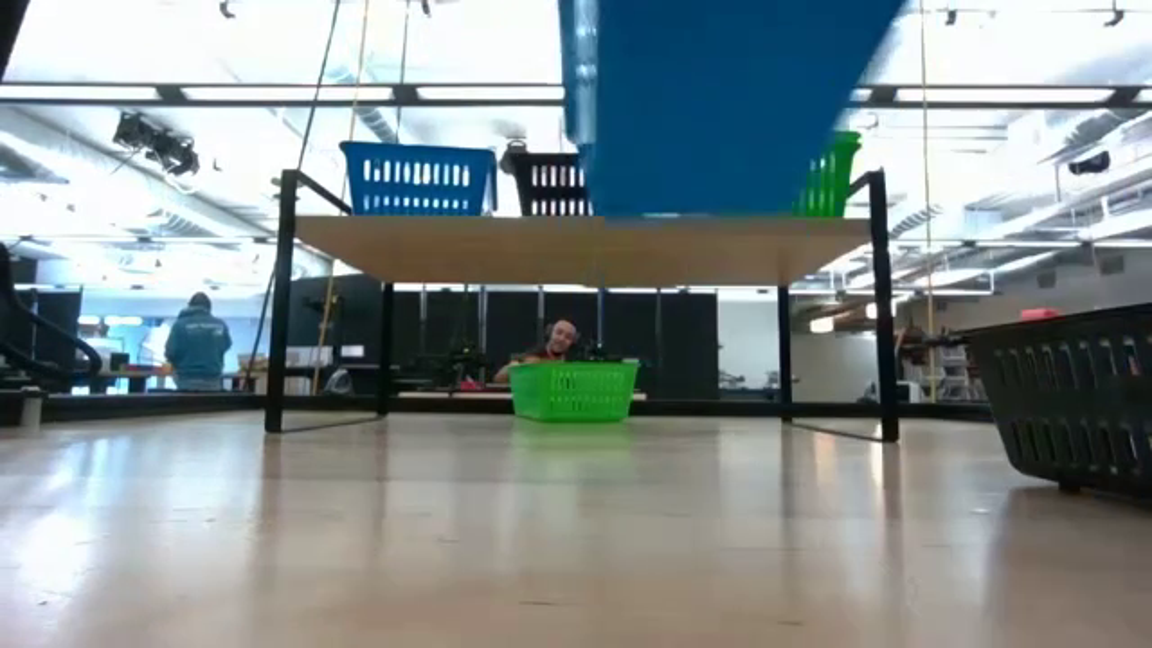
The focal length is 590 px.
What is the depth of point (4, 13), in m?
0.333
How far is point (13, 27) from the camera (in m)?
0.339
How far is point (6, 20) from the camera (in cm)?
33.5
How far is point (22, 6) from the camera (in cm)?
33.6
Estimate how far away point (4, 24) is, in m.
0.335
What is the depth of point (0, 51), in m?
0.341
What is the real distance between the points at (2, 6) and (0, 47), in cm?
2.4
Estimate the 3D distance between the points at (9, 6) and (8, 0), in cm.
0.3
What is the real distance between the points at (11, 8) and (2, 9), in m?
0.004
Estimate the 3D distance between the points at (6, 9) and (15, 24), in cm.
0.8
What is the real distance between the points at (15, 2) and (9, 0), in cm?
0.2
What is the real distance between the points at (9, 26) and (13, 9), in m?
0.010
